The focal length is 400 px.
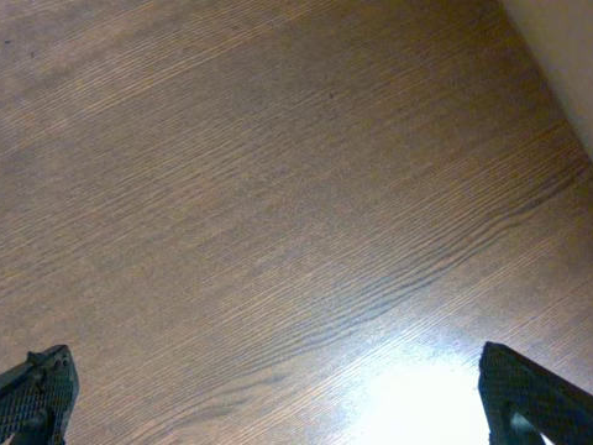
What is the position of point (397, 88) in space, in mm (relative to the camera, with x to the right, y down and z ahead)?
(96, -129, 394)

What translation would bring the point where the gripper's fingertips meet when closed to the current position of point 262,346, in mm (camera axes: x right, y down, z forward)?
(-22, 71, 244)

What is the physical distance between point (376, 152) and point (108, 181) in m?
0.242

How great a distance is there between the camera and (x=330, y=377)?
34.6cm

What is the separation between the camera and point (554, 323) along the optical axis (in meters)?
0.392

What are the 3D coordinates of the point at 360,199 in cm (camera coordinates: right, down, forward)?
(5.7, -2.1, 37.2)

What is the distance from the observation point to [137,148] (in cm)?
33.9

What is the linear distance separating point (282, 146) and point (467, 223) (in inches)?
7.43

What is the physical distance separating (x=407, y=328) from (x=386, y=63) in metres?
0.251

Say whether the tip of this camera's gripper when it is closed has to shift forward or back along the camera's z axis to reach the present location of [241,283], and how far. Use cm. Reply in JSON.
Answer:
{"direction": "forward", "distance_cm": 24.7}

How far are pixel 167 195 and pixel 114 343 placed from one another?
0.423ft

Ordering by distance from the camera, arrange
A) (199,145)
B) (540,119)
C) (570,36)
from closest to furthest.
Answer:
1. (199,145)
2. (570,36)
3. (540,119)

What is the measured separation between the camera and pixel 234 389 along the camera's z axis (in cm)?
33.0

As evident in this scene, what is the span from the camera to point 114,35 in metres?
0.348

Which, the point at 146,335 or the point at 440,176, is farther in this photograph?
the point at 440,176

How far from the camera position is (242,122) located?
36.0cm

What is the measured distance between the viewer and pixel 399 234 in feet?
1.228

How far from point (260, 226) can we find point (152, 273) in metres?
0.099

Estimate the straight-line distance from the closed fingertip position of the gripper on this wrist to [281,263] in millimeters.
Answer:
256

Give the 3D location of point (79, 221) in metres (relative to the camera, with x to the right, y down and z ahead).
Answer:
(-0.182, 0.000, 0.323)

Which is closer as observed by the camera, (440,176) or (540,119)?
(440,176)

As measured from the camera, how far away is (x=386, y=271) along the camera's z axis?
36.7cm

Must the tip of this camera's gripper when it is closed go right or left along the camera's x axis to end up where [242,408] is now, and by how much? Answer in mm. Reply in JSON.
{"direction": "left", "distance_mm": 38}

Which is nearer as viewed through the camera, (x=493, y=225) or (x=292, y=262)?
(x=292, y=262)

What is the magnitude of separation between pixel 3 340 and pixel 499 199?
45.4 cm

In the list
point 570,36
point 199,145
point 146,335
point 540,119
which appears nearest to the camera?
point 146,335

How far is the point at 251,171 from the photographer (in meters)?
0.356
